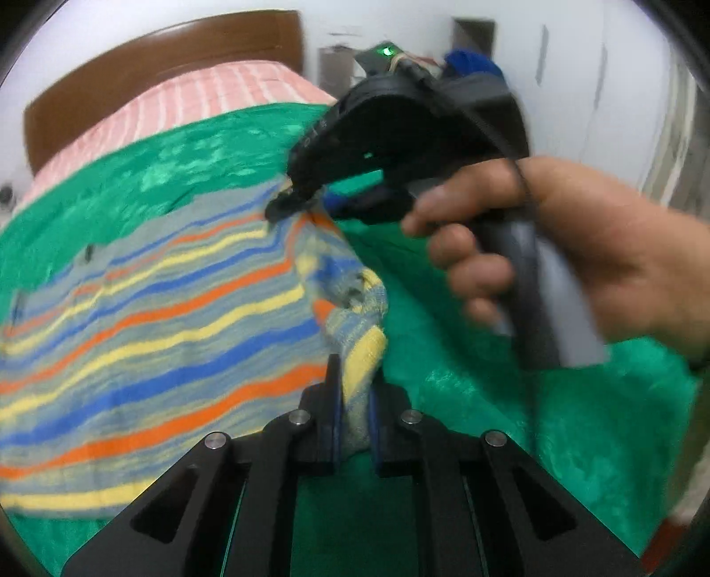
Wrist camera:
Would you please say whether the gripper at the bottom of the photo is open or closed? Nearly closed, around the fabric
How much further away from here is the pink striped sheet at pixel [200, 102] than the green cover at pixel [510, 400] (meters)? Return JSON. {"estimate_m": 0.678}
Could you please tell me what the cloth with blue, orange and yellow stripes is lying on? The striped cloth is lying on a green cover.
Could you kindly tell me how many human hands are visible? One hand
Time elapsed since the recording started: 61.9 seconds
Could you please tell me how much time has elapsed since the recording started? 61.9 seconds have elapsed since the recording started.
